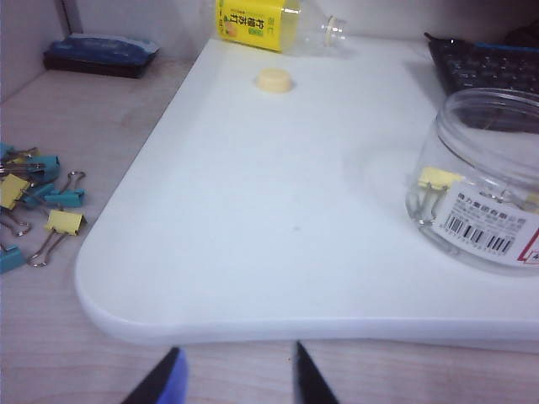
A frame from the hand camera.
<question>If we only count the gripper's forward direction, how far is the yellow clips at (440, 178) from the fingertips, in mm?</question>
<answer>roughly 131 millimeters</answer>
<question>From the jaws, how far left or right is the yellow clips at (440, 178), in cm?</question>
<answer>right 9.9 centimeters</answer>
